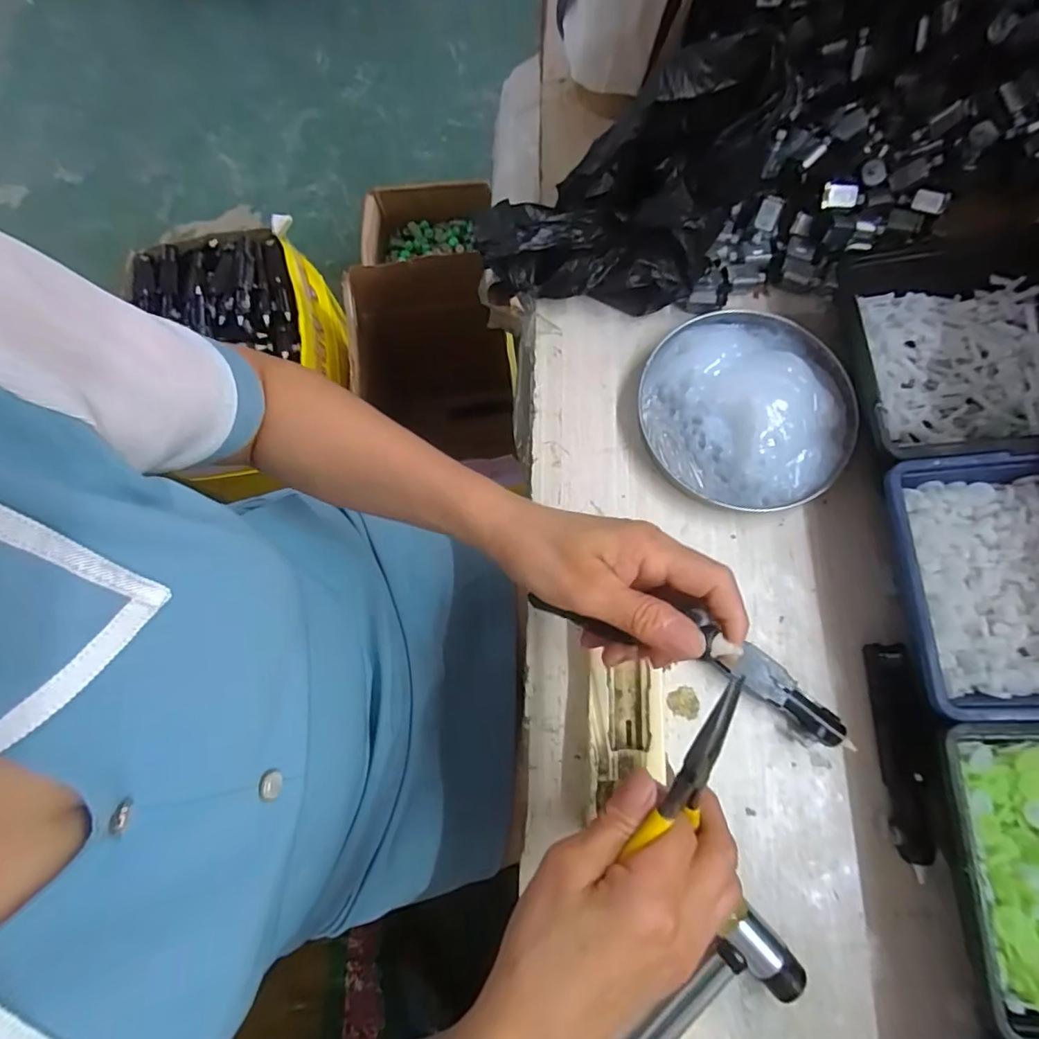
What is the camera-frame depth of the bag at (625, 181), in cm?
35.1
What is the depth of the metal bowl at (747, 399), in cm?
37.2
